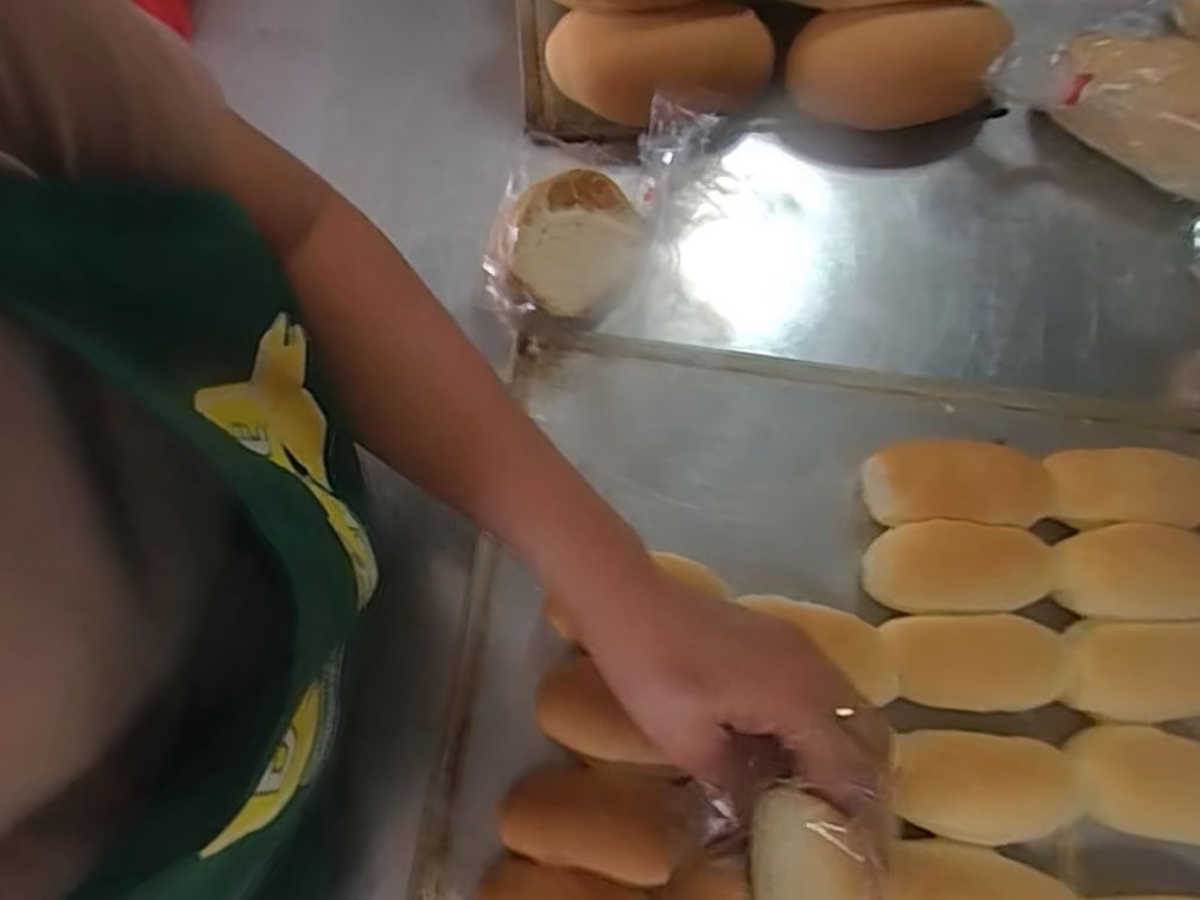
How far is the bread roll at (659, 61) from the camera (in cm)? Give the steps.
Endpoints: (547, 73), (774, 64)
True span ≈ 14.4 cm
Apparent span = √((774 − 547)² + (73 − 64)²) = 227 px
Focal length ≈ 780 px
Distance = focal length × true span ÷ apparent span = 780 × 14.4 ÷ 227 = 49.5 cm
